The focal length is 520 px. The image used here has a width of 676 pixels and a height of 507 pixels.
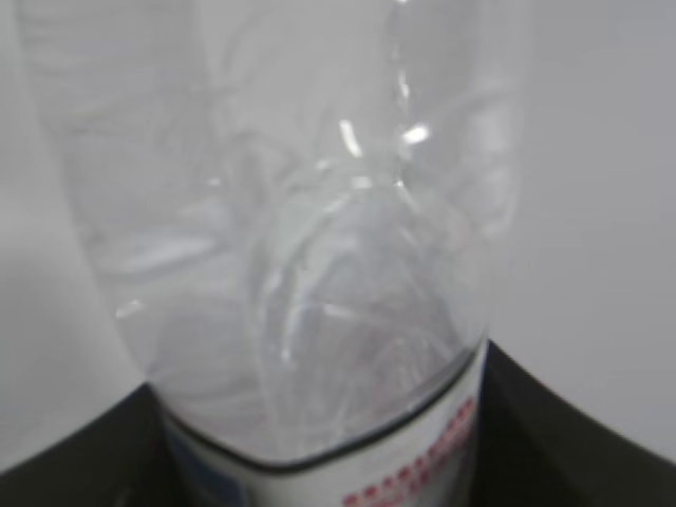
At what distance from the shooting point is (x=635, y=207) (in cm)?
29.0

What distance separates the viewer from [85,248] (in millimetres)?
259

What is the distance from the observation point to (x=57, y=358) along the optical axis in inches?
10.17

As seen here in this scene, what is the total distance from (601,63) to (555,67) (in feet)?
0.082

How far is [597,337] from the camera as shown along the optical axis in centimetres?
28.9

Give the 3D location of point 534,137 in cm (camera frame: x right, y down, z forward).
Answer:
(11.6, -5.8, 31.2)

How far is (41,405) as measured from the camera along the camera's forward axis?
25.0 centimetres

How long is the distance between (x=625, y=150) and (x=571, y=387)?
0.447 feet

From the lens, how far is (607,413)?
11.14 inches

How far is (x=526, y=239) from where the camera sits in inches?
12.10

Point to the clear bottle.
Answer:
(305,255)

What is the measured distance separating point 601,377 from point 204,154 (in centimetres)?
24.4

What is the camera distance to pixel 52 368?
25.6 cm

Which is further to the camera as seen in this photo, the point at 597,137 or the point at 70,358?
the point at 597,137

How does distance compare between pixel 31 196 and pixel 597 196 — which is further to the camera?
pixel 597 196

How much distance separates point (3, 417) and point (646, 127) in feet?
1.167

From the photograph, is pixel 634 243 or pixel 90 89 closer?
pixel 90 89

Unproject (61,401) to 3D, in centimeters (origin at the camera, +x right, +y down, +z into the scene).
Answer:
(-14.0, 8.4, 26.2)
